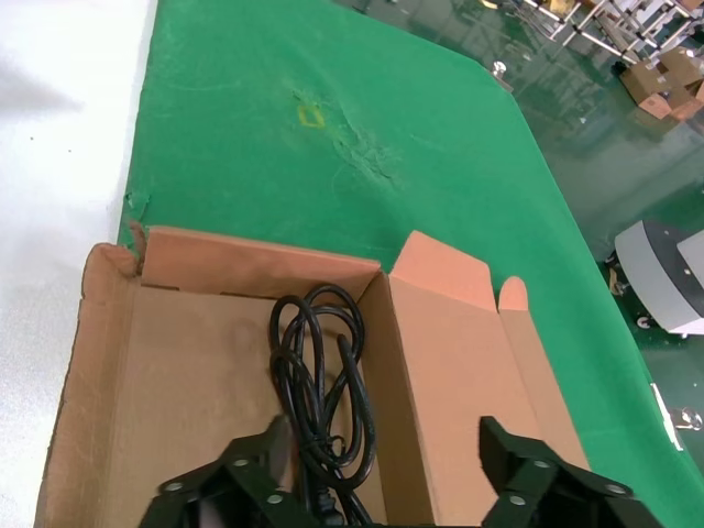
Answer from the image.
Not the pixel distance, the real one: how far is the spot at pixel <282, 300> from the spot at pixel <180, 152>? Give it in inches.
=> 7.0 inches
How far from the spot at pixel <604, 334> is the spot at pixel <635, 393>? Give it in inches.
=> 2.8 inches
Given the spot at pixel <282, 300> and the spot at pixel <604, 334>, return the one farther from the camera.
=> The spot at pixel <604, 334>
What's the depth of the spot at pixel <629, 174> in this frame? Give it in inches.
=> 117.7 inches
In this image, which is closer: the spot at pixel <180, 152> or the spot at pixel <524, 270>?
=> The spot at pixel <180, 152>
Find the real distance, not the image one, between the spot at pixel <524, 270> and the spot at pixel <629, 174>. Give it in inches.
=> 121.1 inches
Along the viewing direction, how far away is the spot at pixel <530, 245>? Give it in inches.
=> 22.0 inches
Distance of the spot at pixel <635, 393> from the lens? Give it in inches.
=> 19.0 inches
